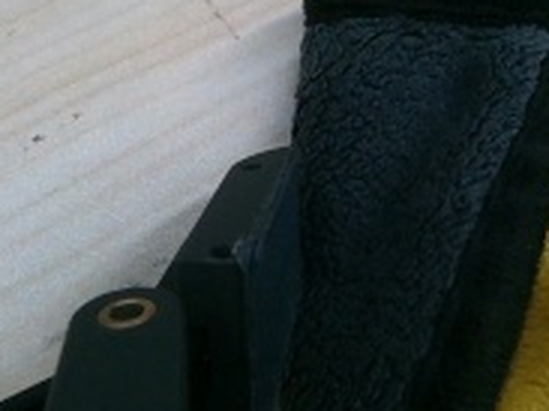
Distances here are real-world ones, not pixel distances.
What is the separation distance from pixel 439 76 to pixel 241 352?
0.149ft

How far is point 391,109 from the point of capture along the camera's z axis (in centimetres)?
9.0

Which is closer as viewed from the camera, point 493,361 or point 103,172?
point 493,361

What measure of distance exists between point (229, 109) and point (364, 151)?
43 millimetres

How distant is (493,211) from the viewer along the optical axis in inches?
2.97

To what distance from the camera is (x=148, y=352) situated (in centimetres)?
6.3

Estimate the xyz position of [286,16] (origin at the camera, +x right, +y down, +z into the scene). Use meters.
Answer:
(0.003, -0.040, 0.135)

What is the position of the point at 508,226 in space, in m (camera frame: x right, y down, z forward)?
(0.028, 0.003, 0.074)

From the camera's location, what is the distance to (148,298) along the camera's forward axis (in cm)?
7.0

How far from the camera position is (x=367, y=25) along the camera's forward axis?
9.5 centimetres

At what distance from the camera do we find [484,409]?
71 millimetres

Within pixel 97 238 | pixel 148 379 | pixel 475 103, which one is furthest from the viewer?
pixel 97 238

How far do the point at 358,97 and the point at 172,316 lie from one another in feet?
0.14

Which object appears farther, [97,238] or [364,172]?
[97,238]

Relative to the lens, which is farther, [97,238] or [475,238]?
[97,238]

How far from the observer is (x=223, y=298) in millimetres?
70

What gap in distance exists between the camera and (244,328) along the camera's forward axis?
7.1cm

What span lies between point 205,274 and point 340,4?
0.05 m

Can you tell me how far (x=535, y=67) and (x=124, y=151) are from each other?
74 mm

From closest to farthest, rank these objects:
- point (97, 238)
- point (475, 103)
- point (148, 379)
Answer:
point (148, 379) → point (475, 103) → point (97, 238)

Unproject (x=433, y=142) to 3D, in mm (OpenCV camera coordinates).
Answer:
(21, -8, 85)

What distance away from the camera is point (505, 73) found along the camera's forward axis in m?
0.09

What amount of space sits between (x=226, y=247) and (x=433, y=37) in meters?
0.04
